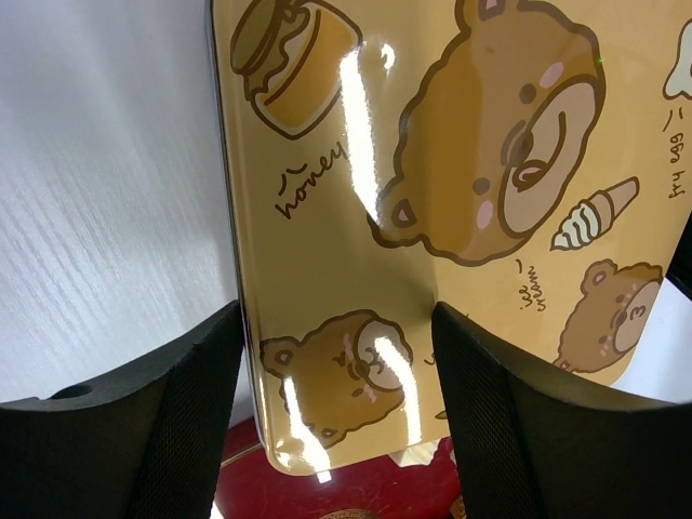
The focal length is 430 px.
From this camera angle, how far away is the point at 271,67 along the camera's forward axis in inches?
3.98

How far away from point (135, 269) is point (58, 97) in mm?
67

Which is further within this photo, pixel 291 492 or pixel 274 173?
pixel 291 492

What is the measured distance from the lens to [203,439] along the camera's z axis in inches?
3.98

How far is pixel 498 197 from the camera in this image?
0.453ft

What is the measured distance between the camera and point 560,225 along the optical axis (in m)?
0.152

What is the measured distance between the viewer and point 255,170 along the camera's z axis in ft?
0.366

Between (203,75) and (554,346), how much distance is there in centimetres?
17.5

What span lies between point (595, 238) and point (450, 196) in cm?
6.9

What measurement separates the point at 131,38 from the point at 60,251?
0.268ft

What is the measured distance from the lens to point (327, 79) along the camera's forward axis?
0.345ft

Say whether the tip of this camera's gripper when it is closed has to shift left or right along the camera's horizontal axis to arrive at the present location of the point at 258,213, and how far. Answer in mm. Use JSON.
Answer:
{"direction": "left", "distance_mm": 21}

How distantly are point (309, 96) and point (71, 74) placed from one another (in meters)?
0.088

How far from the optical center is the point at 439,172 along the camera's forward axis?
127 mm

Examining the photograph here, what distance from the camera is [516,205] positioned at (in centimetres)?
14.2

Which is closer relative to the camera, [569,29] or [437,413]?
[569,29]

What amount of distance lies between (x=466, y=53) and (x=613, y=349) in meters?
0.155

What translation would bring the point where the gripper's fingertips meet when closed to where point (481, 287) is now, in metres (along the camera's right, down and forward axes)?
(0.052, -0.009, 0.004)

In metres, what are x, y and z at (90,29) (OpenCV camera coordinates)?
(-0.081, -0.073, 0.133)

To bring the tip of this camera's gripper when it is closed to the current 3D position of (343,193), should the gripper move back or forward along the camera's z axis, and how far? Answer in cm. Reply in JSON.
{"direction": "back", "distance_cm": 2.9}

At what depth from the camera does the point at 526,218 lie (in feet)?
0.478

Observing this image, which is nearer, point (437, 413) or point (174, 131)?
point (174, 131)

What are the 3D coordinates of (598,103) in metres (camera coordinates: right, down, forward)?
(0.080, -0.050, 0.133)

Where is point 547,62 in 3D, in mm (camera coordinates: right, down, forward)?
(58, -58, 122)

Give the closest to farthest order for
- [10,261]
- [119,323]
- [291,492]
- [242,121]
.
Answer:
[242,121]
[10,261]
[119,323]
[291,492]

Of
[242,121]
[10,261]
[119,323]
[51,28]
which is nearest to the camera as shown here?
[242,121]

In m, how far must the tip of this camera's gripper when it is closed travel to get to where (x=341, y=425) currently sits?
0.045
